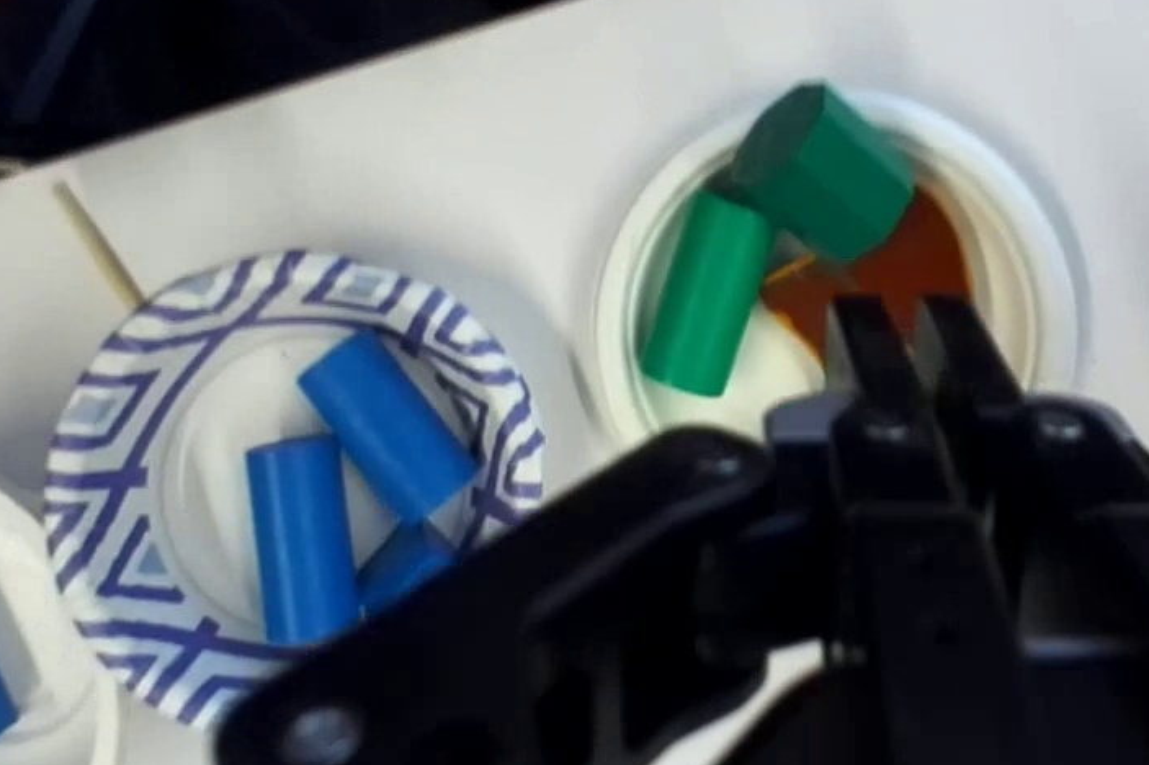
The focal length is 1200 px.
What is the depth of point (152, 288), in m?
0.424
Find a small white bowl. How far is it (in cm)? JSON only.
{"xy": [1023, 268], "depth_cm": 37.9}
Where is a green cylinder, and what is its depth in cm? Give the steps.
Location: (726, 236)
Opposite edges: (680, 388), (737, 205)
Size in pixels = √((737 − 680)² + (388 − 205)²) = 192 px
Physical size ≈ 6.0 cm
Distance from the camera = focal length × physical size ÷ size in pixels = 1200 × 6.0 ÷ 192 = 37.5 cm
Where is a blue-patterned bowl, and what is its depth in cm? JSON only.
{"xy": [188, 396], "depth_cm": 39.1}
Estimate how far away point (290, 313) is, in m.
0.383
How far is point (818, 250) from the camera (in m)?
0.366
